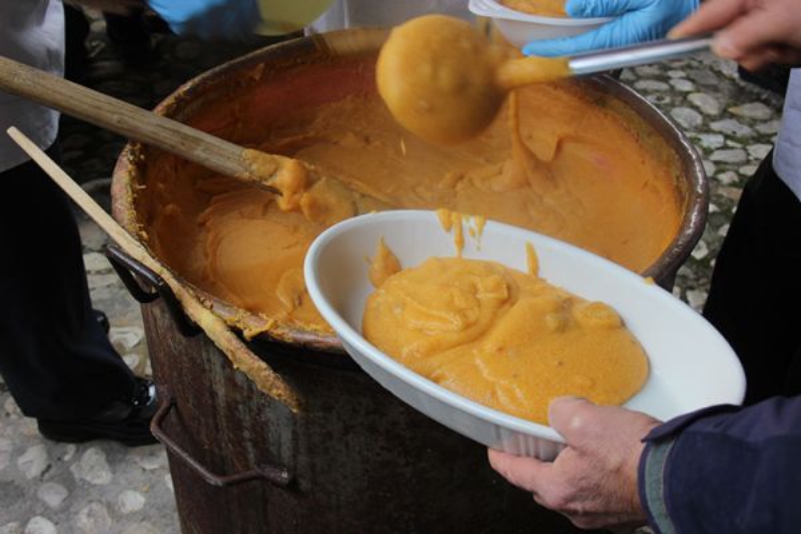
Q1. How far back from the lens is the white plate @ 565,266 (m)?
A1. 1.058

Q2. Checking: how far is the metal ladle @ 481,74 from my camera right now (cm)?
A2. 112.8

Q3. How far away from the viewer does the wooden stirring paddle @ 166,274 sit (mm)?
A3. 1075

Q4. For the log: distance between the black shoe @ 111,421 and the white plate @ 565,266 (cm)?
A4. 85.8

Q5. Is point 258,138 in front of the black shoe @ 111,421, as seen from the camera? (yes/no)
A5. yes

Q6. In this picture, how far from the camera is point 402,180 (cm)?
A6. 143.3

